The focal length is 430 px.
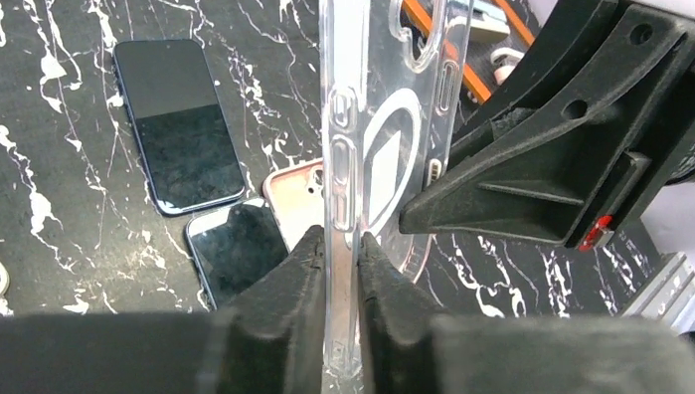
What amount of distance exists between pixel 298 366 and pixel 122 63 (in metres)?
0.345

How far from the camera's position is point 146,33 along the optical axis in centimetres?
35.7

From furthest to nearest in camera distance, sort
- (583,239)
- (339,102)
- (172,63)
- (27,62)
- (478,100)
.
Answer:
(478,100) > (172,63) > (27,62) > (583,239) > (339,102)

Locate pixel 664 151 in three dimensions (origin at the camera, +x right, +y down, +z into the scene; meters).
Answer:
(0.125, -0.018, 0.167)

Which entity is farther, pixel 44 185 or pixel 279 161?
pixel 279 161

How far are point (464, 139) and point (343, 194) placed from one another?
0.288 ft

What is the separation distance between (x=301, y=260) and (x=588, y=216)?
13.8 centimetres

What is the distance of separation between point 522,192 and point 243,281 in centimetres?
22.7

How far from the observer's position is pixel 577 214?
0.184 m

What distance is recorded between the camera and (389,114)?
0.138 metres

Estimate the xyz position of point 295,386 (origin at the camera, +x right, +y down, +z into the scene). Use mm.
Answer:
(-8, 28, 64)

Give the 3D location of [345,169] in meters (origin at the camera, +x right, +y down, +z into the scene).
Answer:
(0.000, -0.007, 0.110)

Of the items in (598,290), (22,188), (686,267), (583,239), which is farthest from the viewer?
(686,267)

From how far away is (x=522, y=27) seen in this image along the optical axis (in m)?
0.613

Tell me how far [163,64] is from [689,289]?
0.802 meters

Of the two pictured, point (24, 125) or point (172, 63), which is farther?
point (172, 63)

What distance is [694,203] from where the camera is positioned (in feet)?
2.128

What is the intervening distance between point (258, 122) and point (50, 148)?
158 mm

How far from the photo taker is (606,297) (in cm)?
56.6

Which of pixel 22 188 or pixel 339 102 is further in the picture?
pixel 22 188

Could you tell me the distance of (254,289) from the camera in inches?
3.59

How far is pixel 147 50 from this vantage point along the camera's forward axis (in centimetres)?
35.0

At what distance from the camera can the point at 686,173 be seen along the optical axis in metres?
0.194
